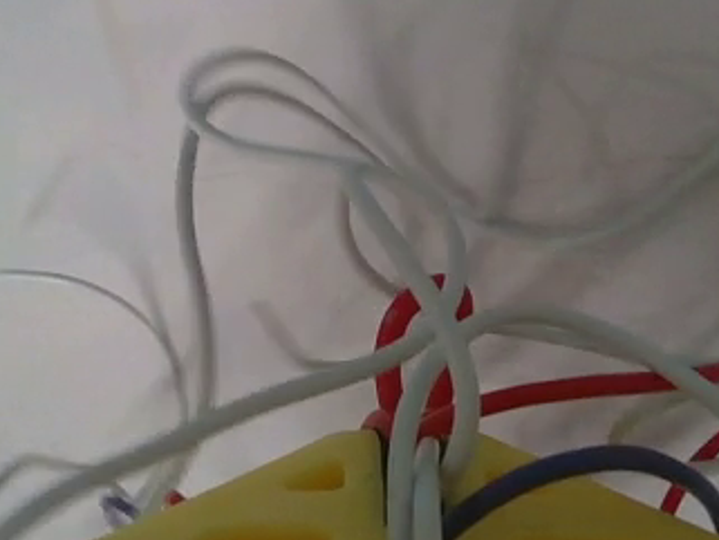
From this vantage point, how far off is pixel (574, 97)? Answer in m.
Approximately 0.116 m.
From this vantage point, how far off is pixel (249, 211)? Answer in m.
Approximately 0.160 m.
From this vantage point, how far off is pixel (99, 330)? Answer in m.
Approximately 0.199 m.
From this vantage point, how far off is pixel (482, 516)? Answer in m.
Approximately 0.074 m.
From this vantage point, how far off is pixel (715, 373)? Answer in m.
Approximately 0.114 m.
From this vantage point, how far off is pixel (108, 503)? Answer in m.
Approximately 0.213 m.
